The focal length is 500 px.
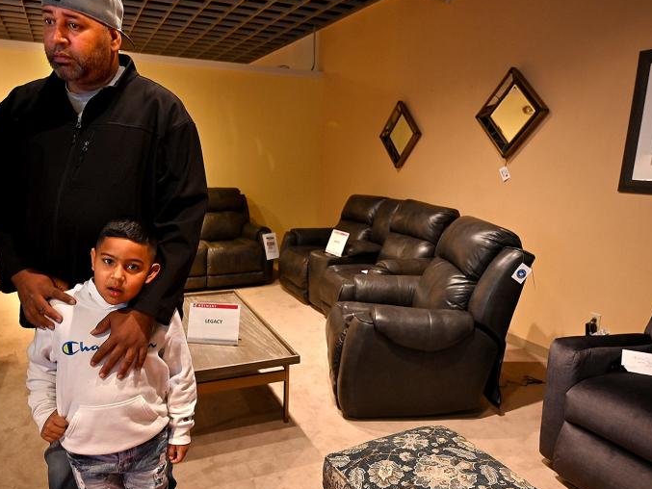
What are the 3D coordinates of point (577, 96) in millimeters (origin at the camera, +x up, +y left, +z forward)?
(878, -1503, 3041)

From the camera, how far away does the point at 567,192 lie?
312cm

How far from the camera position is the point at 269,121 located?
5.72 m

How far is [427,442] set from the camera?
1.53 meters

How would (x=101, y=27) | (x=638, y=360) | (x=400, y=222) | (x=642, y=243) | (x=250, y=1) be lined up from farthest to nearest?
(x=250, y=1) → (x=400, y=222) → (x=642, y=243) → (x=638, y=360) → (x=101, y=27)

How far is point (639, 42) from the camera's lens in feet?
8.93

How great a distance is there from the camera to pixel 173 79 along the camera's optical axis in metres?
5.21

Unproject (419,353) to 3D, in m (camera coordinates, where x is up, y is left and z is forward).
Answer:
(-0.53, -0.45, 2.38)

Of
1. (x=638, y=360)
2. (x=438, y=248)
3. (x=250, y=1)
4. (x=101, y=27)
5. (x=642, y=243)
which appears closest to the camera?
(x=101, y=27)

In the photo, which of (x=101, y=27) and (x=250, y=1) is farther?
(x=250, y=1)

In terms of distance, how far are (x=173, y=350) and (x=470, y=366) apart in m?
1.65

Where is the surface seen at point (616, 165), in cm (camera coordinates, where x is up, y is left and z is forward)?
(44, -164, 284)

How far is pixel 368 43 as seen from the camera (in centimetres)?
503

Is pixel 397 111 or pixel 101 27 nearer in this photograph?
pixel 101 27

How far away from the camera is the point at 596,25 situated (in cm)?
293

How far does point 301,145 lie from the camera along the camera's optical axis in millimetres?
5950

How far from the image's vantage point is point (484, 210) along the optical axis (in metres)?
3.74

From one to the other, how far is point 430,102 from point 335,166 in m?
1.74

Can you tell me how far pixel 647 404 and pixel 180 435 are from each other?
158cm

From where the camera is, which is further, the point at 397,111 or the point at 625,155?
the point at 397,111

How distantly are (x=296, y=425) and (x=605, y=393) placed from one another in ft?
4.40

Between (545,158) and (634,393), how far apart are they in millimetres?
1828

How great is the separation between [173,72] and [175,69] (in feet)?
0.12
